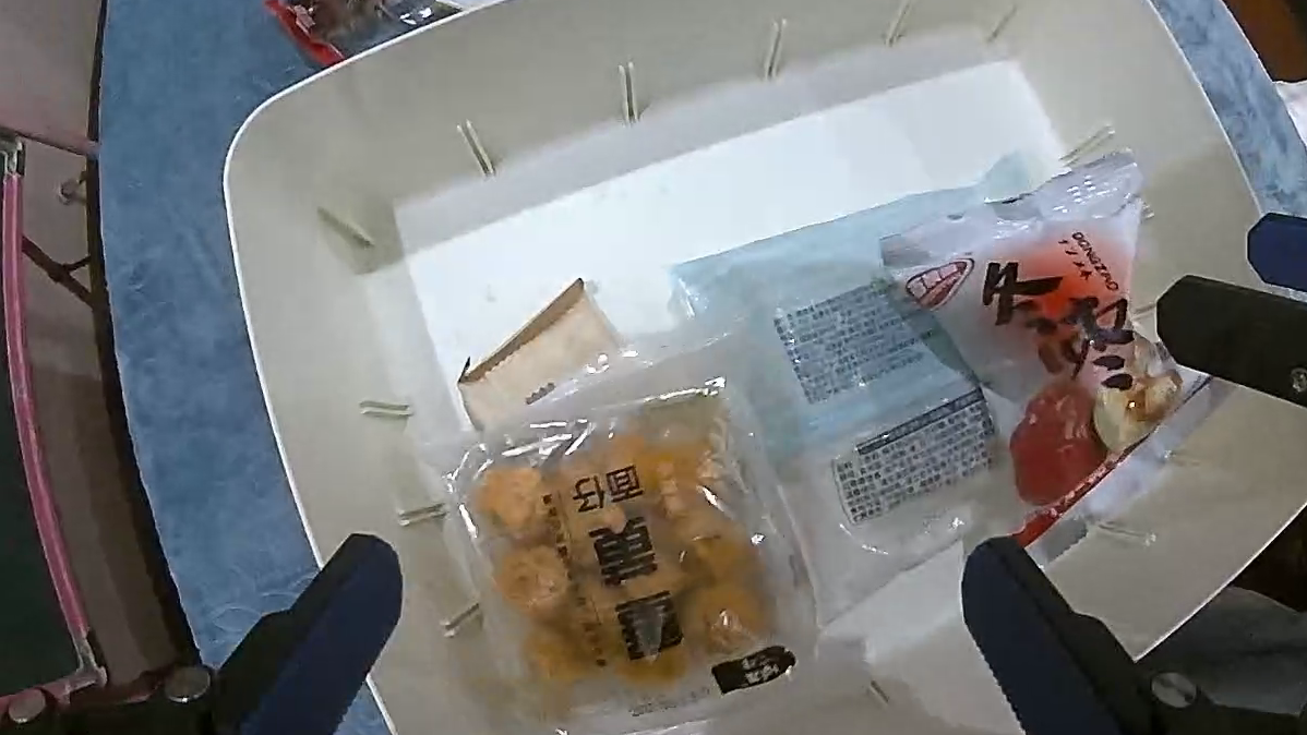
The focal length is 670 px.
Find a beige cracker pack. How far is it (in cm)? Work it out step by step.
Pixel: (538, 356)
Edges: (463, 405), (603, 312)
Size in pixels = √((603 − 463)² + (405 − 312)²) = 168 px
Actual size ≈ 5.7 cm
Depth = focal length × actual size / size in pixels = 670 × 5.7 / 168 = 22.7 cm
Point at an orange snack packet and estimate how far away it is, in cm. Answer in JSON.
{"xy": [625, 574], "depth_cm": 17.5}
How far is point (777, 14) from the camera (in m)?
0.21
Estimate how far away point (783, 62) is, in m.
0.25
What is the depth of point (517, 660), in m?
0.17
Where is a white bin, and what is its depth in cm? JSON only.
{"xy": [571, 72], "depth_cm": 20.8}
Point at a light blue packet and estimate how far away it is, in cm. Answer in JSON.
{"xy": [854, 366], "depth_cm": 20.6}
